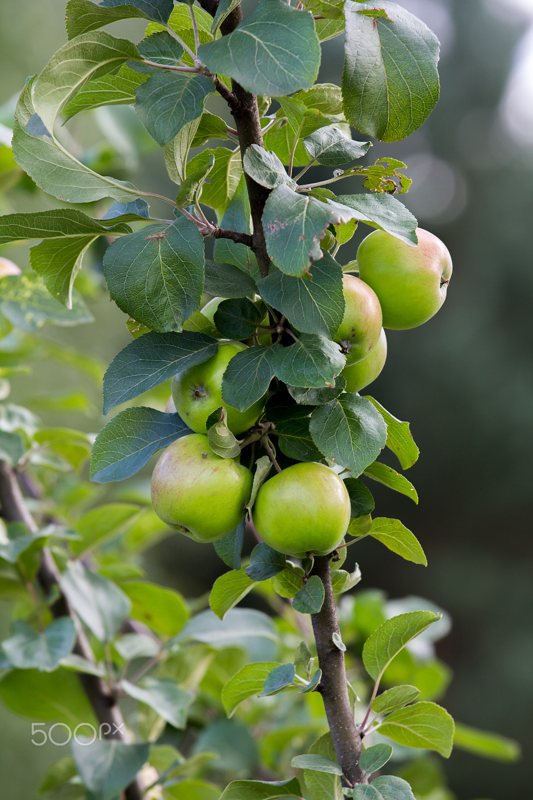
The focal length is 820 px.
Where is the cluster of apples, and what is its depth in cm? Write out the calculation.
Location: (300, 486)
Opposite edges: (192, 538), (434, 236)
Span in the image = √((434 − 192)² + (538 − 236)²) = 387 px
Physical span ≈ 24.0 cm
Distance = focal length × physical span / span in the image = 820 × 24.0 / 387 = 50.9 cm
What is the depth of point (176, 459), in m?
0.510
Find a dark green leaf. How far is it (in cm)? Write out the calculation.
Location: (153, 363)
Opposite edges: (103, 388), (211, 336)
Span in the image = √((211 − 103)² + (388 − 336)²) = 120 px
Physical span ≈ 7.5 cm
Distance = focal length × physical span / span in the image = 820 × 7.5 / 120 = 51.2 cm
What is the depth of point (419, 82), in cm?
48.1
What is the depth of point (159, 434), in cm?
55.2
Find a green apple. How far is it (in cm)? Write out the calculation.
Location: (199, 490)
Opposite edges: (166, 448), (232, 530)
Span in the image = √((232 − 166)² + (530 − 448)²) = 105 px
Physical span ≈ 6.4 cm
Distance = focal length × physical span / span in the image = 820 × 6.4 / 105 = 50.0 cm
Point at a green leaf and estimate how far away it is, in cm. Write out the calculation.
Location: (60, 163)
Opposite edges: (14, 126), (127, 202)
Span in the image = √((127 − 14)² + (202 − 126)²) = 136 px
Physical span ≈ 8.4 cm
Distance = focal length × physical span / span in the image = 820 × 8.4 / 136 = 50.6 cm
